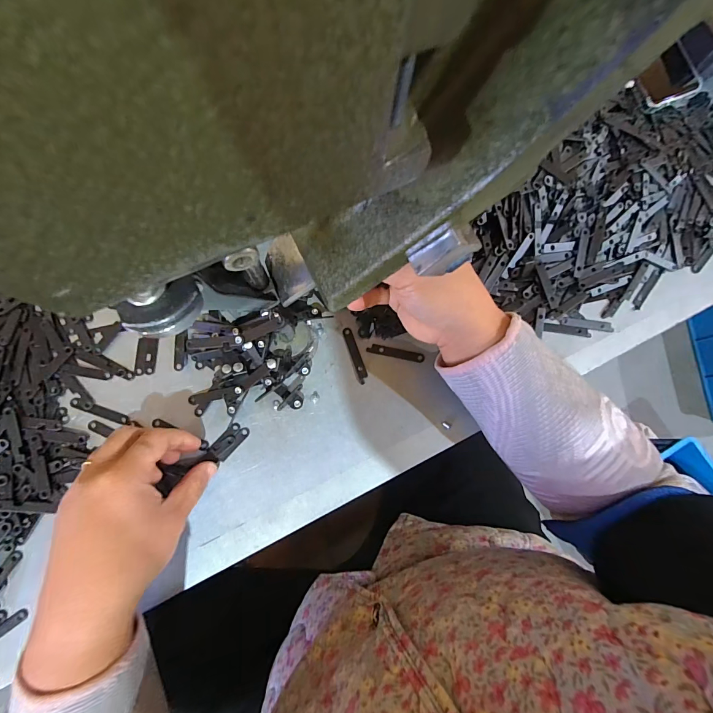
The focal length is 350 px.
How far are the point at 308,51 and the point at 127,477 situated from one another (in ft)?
0.827

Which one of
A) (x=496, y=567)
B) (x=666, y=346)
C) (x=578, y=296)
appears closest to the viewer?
(x=496, y=567)

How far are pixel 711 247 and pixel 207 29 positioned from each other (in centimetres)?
52.1

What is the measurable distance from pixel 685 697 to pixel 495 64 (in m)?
0.251

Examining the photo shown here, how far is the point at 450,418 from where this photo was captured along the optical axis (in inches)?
12.52

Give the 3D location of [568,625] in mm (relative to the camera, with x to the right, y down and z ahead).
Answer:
(119, 151, 195)

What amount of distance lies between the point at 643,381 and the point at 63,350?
5.038 feet

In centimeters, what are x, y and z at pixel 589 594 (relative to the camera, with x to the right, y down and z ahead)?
(14.3, 14.6, 21.3)

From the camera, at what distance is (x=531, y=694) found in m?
0.182

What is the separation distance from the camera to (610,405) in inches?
10.57

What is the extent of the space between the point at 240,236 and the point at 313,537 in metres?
0.593

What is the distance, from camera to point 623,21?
0.244 ft

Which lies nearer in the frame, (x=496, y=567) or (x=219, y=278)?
(x=219, y=278)

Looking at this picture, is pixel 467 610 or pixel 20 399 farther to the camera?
pixel 20 399

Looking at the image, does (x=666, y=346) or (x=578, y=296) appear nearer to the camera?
(x=578, y=296)

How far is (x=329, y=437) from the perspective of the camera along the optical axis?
30.9 centimetres

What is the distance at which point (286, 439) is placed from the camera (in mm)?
306

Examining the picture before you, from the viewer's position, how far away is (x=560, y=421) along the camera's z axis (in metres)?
0.255

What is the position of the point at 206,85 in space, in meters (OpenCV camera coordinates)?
(-0.020, -0.036, 0.047)

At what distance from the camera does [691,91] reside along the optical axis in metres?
0.397

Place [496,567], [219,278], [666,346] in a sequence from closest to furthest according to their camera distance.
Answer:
[219,278] → [496,567] → [666,346]

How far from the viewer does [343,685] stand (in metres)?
0.237

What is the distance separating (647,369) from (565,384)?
4.184 feet
